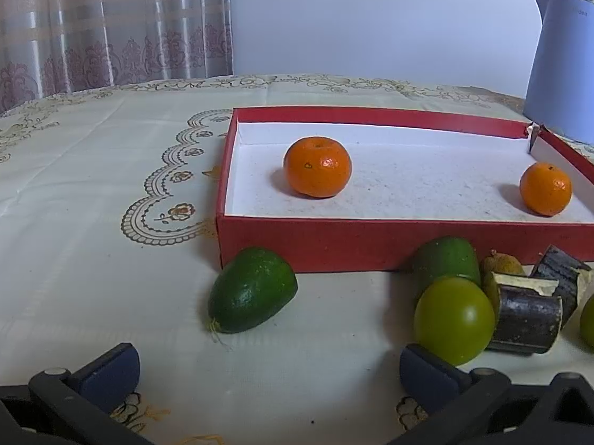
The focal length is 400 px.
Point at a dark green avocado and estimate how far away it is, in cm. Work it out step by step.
Pixel: (253, 289)
Edges: (212, 326), (283, 259)
Span in the image = √((283 - 212)² + (326 - 259)²) = 98 px
Physical span ≈ 4.1 cm
Distance from the camera = focal length · physical span / span in the image = 400 · 4.1 / 98 = 16.7 cm
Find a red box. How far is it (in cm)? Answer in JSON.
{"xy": [388, 240], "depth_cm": 18.3}
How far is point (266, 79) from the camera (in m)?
0.581
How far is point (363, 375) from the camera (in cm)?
14.6
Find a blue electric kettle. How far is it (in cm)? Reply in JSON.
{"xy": [573, 68], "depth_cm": 39.7}
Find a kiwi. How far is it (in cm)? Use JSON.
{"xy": [502, 264], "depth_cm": 16.8}
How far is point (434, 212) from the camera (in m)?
0.245
